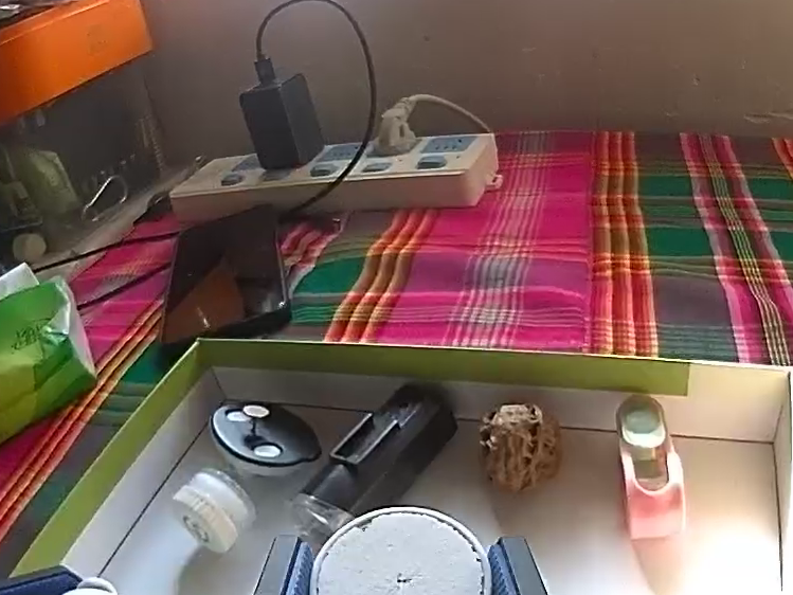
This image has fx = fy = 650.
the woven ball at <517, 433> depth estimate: 207 mm
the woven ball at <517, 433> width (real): 26 mm
